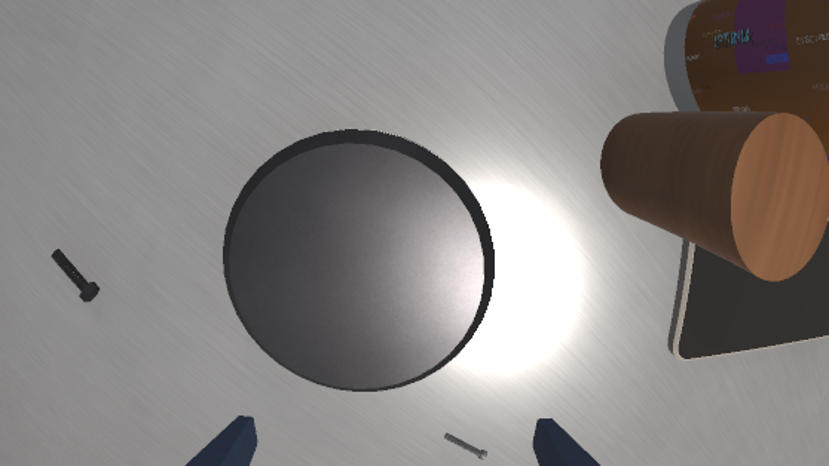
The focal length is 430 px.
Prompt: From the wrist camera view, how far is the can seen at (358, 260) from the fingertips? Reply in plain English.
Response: roughly 5.0 cm

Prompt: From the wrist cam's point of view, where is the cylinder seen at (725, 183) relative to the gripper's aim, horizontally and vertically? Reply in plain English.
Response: Just 7.2 cm right and 7.0 cm up.

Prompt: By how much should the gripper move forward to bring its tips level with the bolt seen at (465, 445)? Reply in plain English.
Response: Around 6.1 cm to go.

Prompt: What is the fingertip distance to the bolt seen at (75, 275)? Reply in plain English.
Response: Roughly 16.4 cm.

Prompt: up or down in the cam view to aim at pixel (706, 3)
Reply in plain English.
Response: The answer is up.

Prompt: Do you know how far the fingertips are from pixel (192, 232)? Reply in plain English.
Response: The gap is 11.3 cm.

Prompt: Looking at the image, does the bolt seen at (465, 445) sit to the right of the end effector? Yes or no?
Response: yes

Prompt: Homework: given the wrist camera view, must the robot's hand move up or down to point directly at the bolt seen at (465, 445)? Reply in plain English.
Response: Down, in its own frame.

